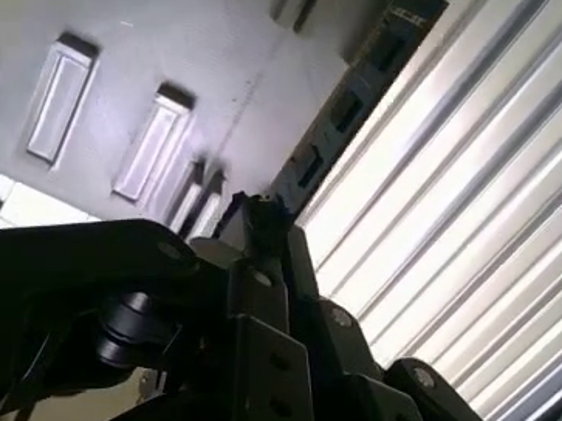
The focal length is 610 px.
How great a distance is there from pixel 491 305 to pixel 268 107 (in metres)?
0.170

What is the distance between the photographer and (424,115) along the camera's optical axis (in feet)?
0.986

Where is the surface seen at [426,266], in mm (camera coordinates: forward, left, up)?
(334, -78, -31)

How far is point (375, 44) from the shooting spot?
14.9 cm

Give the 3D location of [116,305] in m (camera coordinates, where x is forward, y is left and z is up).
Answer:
(0.099, 0.027, -0.016)

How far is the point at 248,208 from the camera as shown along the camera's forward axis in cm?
15.5

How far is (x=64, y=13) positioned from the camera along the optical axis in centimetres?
26.4

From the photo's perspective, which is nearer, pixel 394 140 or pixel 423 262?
pixel 394 140

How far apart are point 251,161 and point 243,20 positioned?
6.3 centimetres

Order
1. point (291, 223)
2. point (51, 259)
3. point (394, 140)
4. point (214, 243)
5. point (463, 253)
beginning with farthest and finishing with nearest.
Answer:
1. point (463, 253)
2. point (394, 140)
3. point (291, 223)
4. point (214, 243)
5. point (51, 259)

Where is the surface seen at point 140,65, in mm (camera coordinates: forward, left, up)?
(275, 63, 64)

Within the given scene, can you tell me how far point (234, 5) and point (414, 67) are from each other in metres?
0.087

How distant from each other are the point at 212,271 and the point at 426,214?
22.3 centimetres

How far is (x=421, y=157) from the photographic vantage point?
0.309 meters

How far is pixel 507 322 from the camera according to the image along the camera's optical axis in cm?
35.2

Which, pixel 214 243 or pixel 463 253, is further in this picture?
pixel 463 253

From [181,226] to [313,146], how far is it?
0.149 m

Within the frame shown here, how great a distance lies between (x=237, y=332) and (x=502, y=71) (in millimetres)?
243

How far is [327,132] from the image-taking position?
6.11 inches

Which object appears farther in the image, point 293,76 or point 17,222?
point 17,222

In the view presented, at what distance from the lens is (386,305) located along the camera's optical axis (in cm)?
34.3

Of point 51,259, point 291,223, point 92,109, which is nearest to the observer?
point 51,259

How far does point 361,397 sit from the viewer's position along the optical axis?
0.093 m
